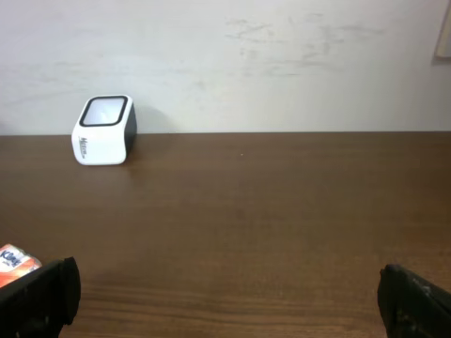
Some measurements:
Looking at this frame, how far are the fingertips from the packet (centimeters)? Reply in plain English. The separation between the fingertips and the packet measures 30.6cm.
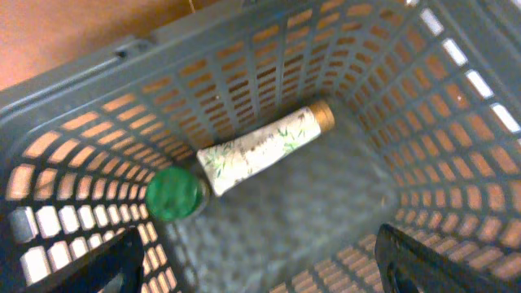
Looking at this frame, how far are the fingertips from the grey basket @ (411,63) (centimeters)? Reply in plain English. The separation between the fingertips and the grey basket measures 27.0cm.
